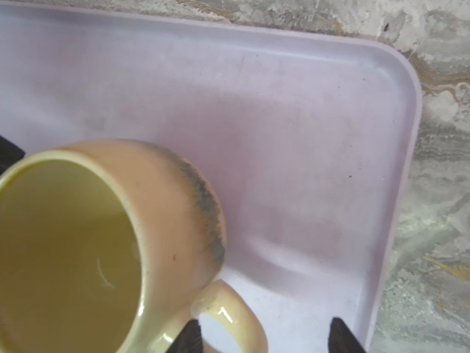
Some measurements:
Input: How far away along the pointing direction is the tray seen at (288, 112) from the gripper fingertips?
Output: ~4.3 inches
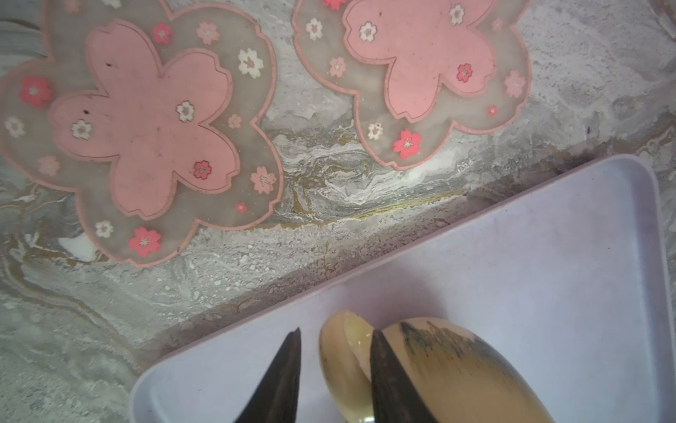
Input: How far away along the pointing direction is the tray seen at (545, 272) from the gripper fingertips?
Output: ~3.0 inches
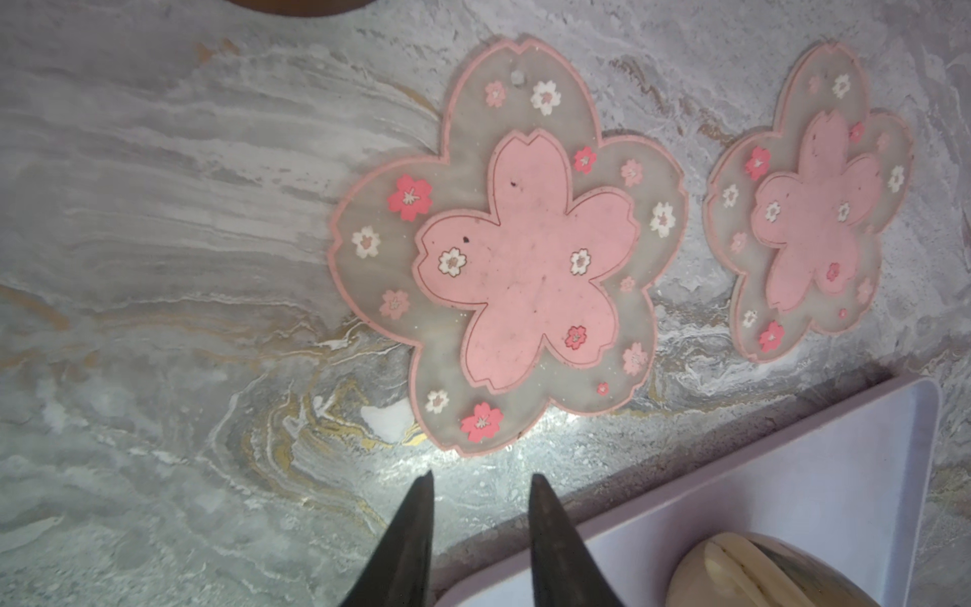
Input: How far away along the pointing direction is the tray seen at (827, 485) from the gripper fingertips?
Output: ~3.7 inches
